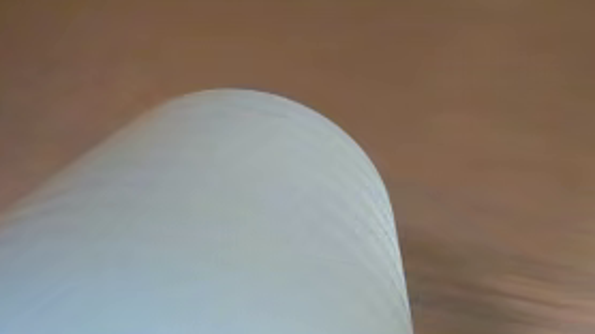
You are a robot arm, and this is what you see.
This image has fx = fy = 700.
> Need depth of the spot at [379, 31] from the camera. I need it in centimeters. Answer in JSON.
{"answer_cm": 32.1}
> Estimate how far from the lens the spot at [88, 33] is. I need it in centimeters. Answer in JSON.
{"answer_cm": 33.8}
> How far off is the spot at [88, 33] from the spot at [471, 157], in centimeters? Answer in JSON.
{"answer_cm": 18.5}
